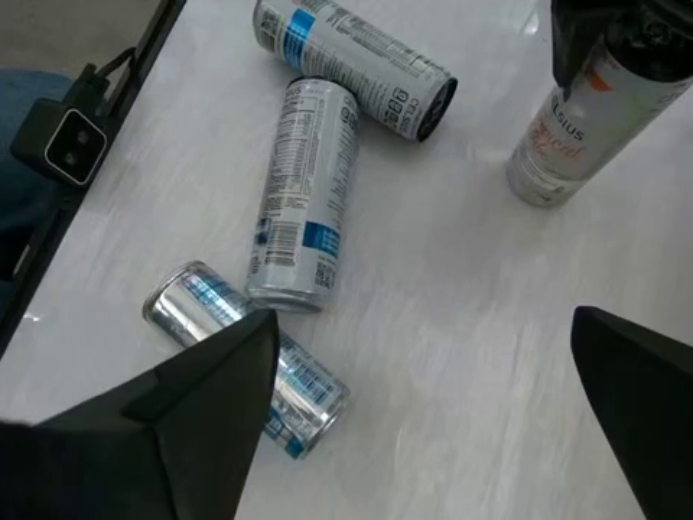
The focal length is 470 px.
The forward distance from the fingertips along the gripper's pointing direction to the drink can at (302, 211) is 19.9 centimeters.
Relative to the end effector, the drink can at (302, 211) falls on the left.
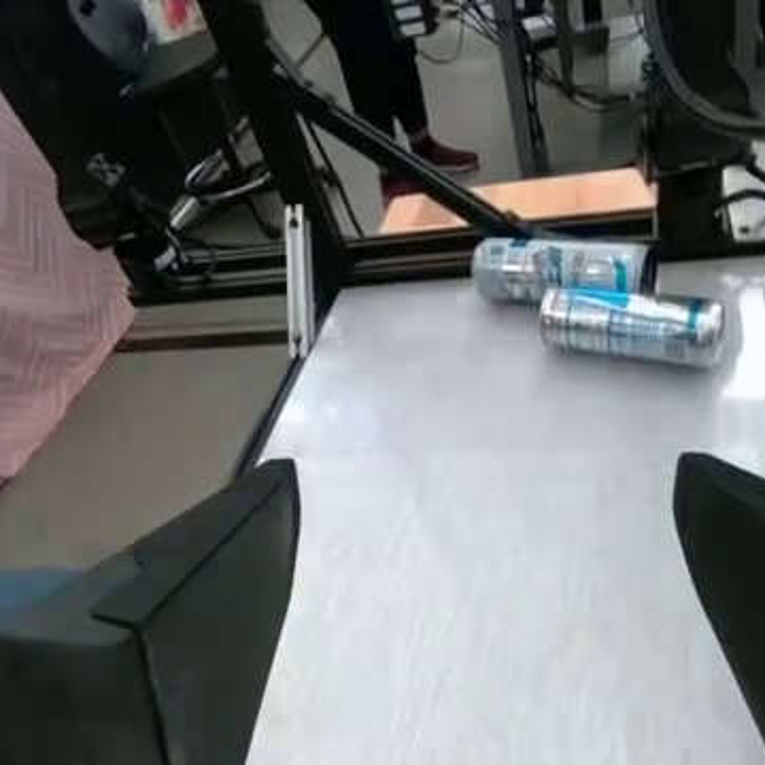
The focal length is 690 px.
The forward distance from the fingertips along the gripper's pointing direction to the can at (661, 328) is 39.9 centimeters.
Relative to the end effector, the can at (661, 328) falls on the right.
